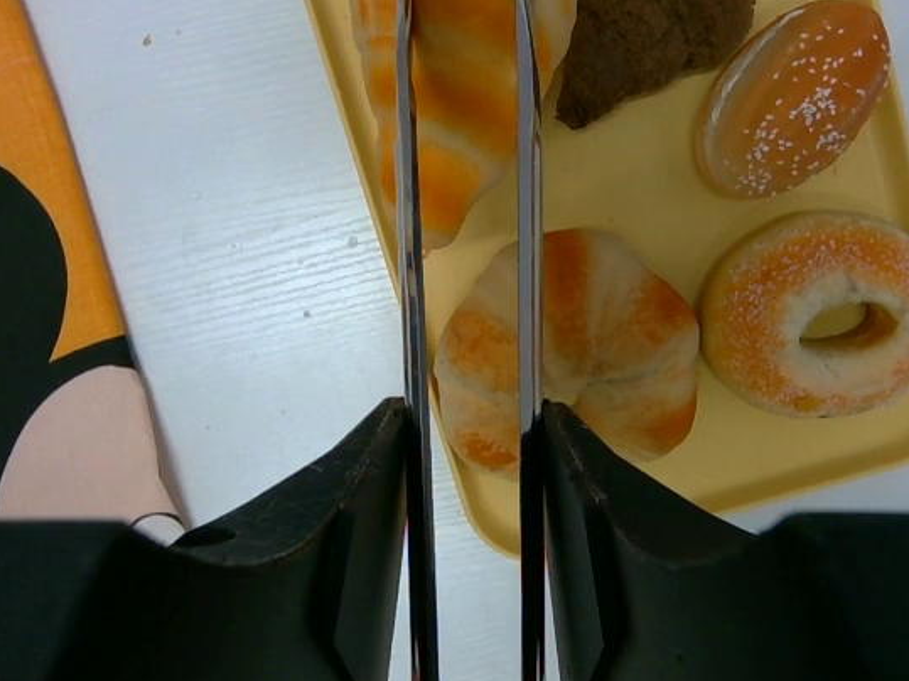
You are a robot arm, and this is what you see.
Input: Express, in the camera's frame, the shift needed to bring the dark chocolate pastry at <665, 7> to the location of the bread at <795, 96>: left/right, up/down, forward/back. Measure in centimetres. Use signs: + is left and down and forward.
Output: -4.1, +3.9, -1.7
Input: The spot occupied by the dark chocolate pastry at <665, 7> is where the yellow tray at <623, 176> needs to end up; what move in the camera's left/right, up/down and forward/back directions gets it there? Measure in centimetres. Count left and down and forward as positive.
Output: -0.9, -5.7, -3.0
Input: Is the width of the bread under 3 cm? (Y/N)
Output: N
